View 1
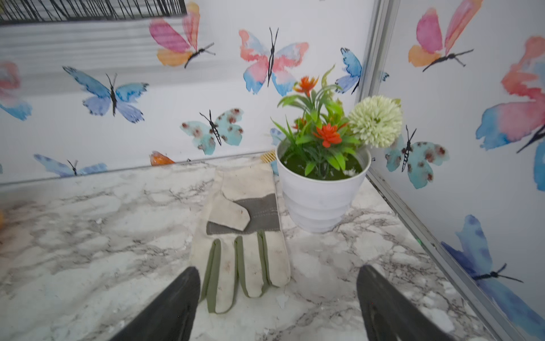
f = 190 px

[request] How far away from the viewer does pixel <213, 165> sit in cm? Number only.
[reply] 46.0
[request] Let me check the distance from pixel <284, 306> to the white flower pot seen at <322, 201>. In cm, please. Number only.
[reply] 12.7
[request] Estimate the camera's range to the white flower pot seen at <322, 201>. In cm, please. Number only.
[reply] 25.1
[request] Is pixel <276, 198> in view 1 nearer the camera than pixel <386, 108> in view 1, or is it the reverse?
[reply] pixel <386, 108> in view 1
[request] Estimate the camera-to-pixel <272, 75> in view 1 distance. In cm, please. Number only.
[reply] 42.6
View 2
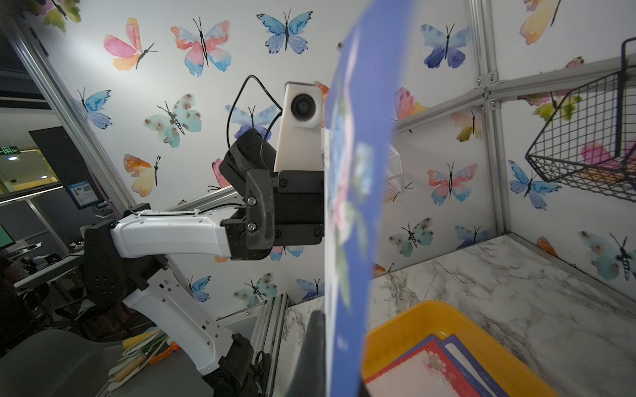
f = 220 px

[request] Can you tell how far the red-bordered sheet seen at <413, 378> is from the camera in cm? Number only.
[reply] 41.3
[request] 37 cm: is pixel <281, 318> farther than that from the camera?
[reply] yep
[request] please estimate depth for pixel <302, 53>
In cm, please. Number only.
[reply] 57.9
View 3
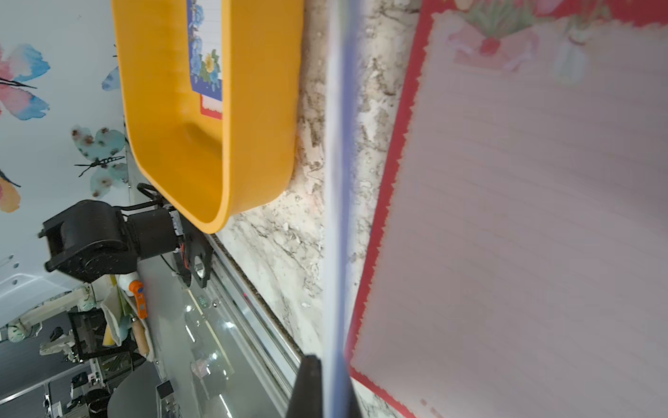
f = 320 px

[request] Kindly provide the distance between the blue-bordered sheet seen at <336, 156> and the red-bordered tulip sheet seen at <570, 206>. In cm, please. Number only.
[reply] 13.3
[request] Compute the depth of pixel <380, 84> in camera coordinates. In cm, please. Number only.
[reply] 18.9
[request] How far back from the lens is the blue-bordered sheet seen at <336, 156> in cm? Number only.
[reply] 22.3
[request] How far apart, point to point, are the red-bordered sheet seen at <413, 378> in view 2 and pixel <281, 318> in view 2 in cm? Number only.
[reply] 39.2
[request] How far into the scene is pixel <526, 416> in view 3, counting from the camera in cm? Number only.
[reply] 16.7
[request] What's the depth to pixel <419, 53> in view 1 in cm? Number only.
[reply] 34.9
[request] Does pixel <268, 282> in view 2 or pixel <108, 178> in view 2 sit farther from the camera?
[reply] pixel <268, 282> in view 2
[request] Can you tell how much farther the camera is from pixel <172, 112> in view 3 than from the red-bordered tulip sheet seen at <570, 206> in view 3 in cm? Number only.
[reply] 22.9
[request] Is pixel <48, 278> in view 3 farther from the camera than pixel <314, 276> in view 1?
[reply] yep
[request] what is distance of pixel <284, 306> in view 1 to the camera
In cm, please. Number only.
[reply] 23.1
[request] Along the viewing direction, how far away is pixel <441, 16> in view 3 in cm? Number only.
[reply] 15.1
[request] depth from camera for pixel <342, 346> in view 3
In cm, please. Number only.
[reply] 25.6
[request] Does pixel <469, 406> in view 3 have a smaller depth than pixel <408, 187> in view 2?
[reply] yep
